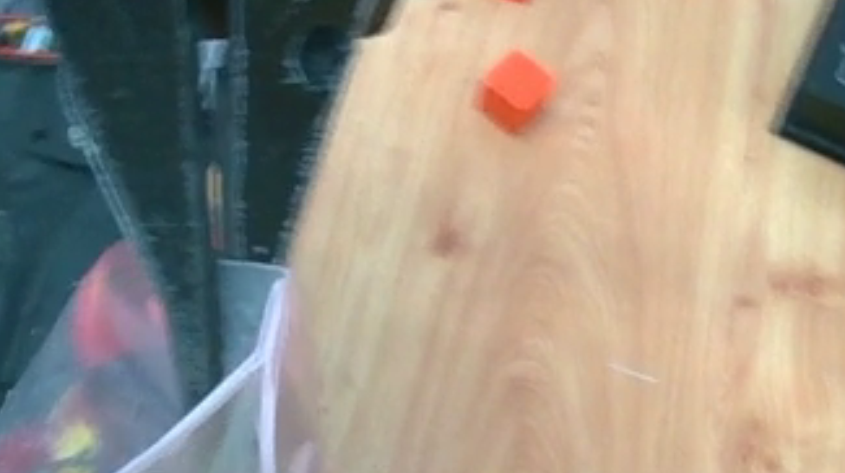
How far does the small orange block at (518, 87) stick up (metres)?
0.024
